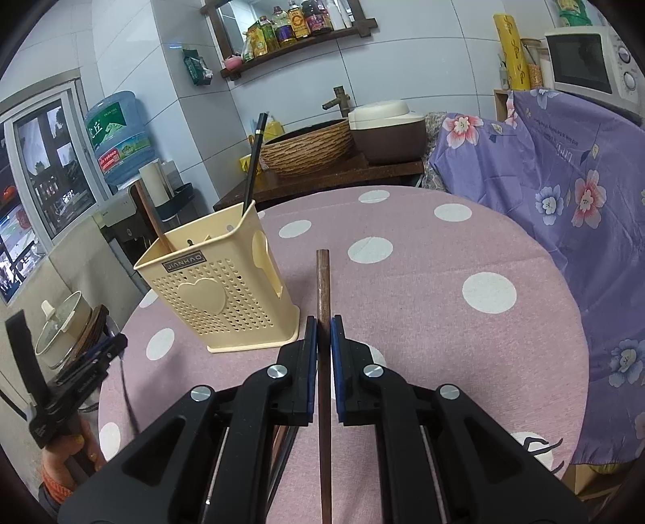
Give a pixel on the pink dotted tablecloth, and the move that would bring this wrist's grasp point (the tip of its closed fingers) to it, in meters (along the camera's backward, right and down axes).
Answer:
(464, 250), offset (-0.184, 0.200, -0.050)

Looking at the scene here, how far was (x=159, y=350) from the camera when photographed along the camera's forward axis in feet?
1.05

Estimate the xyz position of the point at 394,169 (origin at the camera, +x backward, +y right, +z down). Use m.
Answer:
(-0.690, 0.215, -0.273)

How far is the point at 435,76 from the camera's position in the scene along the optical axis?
800 millimetres

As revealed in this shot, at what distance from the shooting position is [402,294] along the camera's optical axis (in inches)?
11.40

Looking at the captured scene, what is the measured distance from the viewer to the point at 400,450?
0.04 metres

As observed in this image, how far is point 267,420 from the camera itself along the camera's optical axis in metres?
0.06

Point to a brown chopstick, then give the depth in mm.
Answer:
(323, 290), 133 mm

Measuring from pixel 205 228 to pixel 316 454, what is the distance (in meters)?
0.26

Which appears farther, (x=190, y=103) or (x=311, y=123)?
(x=311, y=123)

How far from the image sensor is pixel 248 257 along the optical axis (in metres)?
0.21

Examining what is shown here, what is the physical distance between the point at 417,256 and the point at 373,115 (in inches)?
18.57

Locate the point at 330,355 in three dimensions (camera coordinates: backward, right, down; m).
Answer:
(-0.117, 0.004, 0.048)

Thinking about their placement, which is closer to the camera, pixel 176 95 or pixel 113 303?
pixel 176 95

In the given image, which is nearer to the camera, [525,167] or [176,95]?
[525,167]

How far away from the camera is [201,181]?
3.028 ft

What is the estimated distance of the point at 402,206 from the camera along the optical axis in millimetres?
463

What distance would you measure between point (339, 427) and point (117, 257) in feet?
3.95

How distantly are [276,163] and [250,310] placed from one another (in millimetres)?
702
